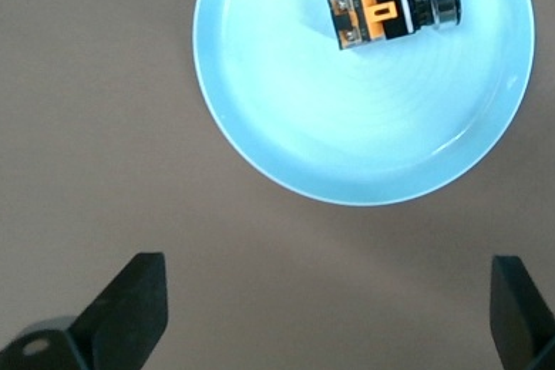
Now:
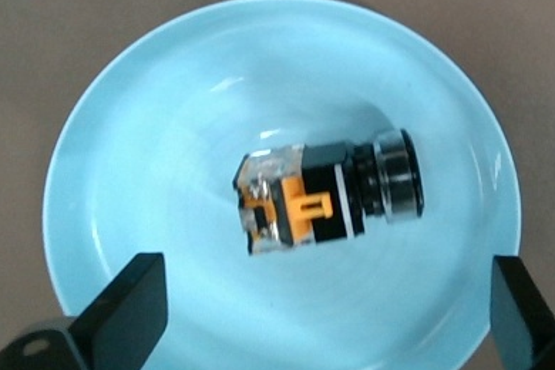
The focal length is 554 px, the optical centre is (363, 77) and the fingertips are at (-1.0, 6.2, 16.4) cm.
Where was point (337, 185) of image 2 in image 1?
out of view
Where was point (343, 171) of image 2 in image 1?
out of view
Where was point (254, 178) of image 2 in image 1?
out of view
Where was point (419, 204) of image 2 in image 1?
[458, 13]
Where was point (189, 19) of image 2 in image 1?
out of view
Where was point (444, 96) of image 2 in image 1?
out of view
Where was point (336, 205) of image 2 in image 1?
[400, 10]
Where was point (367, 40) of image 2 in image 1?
out of view
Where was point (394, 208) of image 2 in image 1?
[441, 18]
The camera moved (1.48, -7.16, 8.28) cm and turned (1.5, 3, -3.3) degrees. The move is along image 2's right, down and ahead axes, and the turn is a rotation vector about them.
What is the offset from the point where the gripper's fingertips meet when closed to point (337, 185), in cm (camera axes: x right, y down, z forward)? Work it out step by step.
Match in image 1: out of view, so can't triangulate
Estimated depth ≈ 19.6 cm
Right of the camera = (x − centre x) × depth ÷ focal length = (337 − 363) × 19.6 ÷ 554 = -0.9 cm
Down from the camera = (y − centre y) × depth ÷ focal length = (185 − 77) × 19.6 ÷ 554 = 3.8 cm
From the fingertips = (right, down, depth) − fingertips = (-0.9, 3.8, 19.6) − (-1.0, 6.2, 16.4) = (0.1, -2.4, 3.2) cm
Between the fingers? no
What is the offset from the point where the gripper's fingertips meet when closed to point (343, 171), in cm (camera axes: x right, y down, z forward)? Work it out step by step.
Match in image 1: out of view, so can't triangulate
Estimated depth ≈ 19.6 cm
Right of the camera = (x − centre x) × depth ÷ focal length = (343 − 363) × 19.6 ÷ 554 = -0.7 cm
Down from the camera = (y − centre y) × depth ÷ focal length = (171 − 77) × 19.6 ÷ 554 = 3.3 cm
From the fingertips = (right, down, depth) − fingertips = (-0.7, 3.3, 19.6) − (-1.0, 6.2, 16.4) = (0.3, -2.9, 3.2) cm
Between the fingers? no
